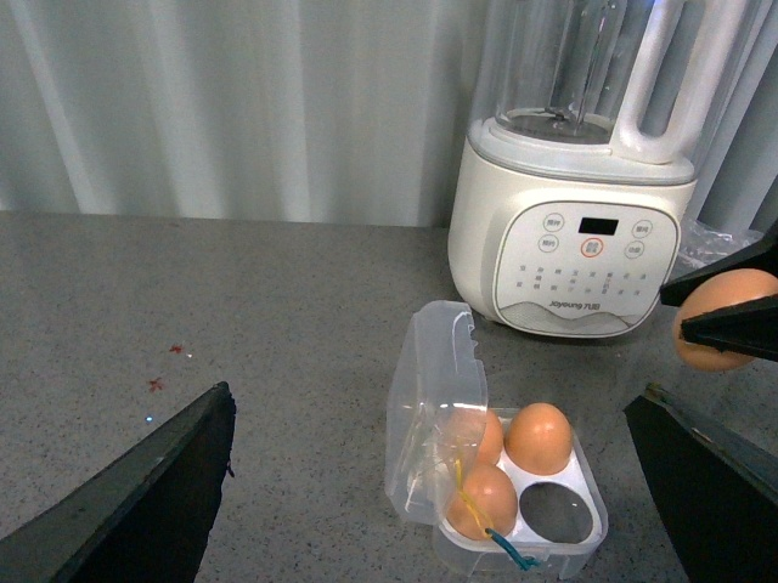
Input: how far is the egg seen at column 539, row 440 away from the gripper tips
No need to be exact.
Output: 24 cm
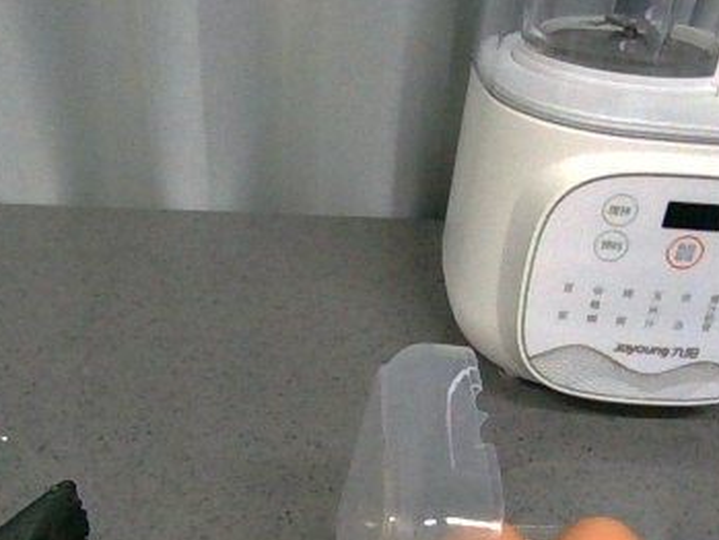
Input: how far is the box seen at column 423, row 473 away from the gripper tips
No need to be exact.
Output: 13 cm
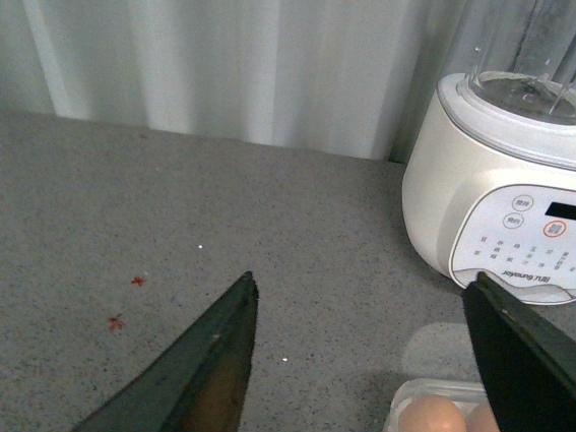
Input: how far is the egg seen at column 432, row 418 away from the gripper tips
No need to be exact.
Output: 21 cm
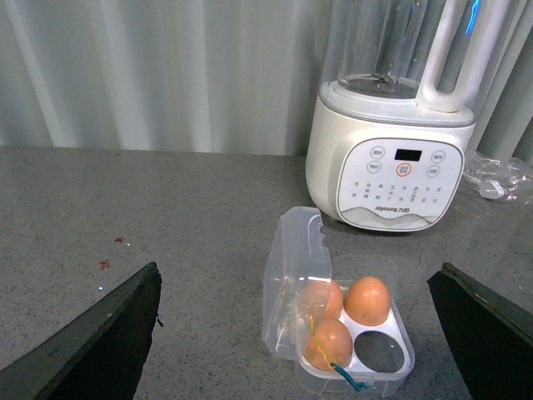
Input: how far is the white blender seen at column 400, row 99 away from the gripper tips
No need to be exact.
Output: 40 cm
